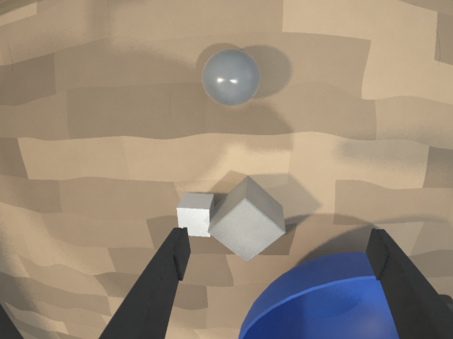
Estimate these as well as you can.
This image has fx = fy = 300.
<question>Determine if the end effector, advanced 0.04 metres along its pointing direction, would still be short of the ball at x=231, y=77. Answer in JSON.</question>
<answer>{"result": true}</answer>
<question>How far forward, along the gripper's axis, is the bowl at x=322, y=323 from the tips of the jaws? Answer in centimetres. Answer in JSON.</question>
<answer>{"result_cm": 9.7}</answer>
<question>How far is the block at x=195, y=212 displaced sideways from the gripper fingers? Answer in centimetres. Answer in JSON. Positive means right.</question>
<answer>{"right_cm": -6.0}</answer>
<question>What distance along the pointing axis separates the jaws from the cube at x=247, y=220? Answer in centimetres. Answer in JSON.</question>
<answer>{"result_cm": 7.0}</answer>
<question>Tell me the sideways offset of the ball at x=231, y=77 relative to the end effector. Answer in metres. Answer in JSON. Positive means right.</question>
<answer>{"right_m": -0.027}</answer>
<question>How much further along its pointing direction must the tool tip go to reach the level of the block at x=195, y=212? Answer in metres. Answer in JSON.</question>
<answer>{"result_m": 0.085}</answer>
